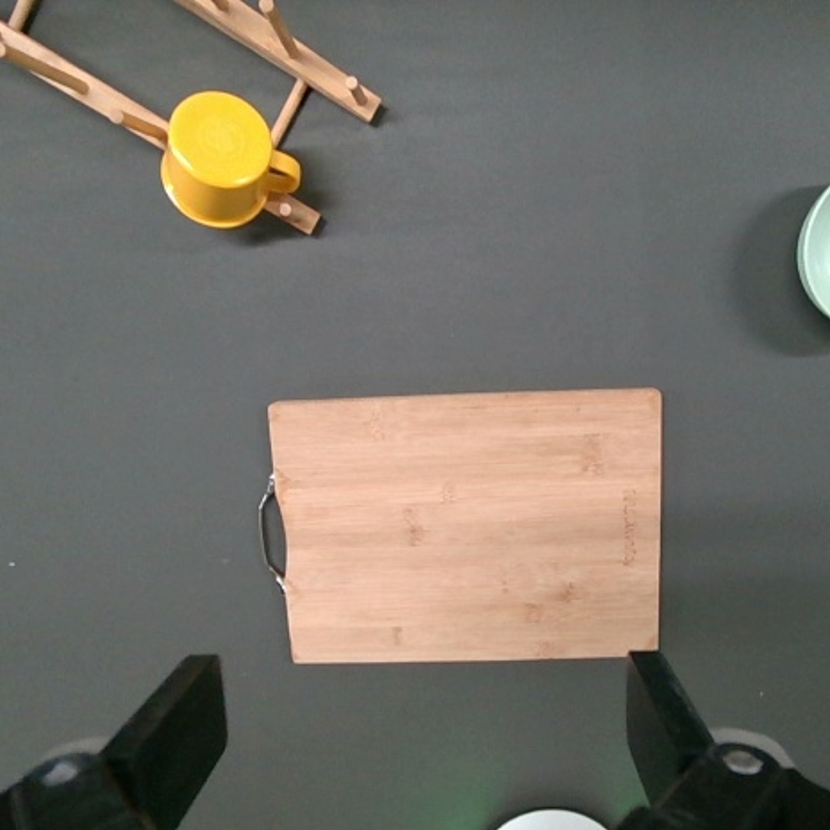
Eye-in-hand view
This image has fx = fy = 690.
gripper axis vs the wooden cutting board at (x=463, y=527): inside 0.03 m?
no
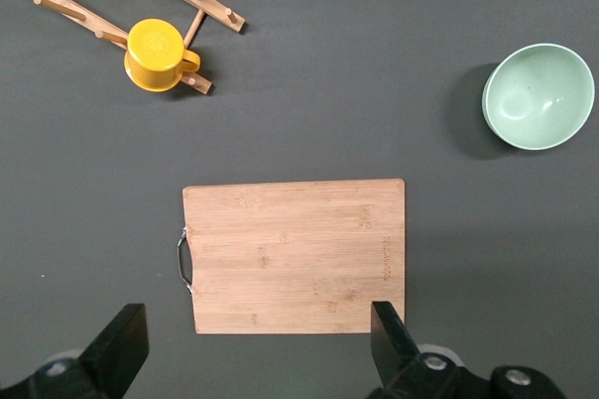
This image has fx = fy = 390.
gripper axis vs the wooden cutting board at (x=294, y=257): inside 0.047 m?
no
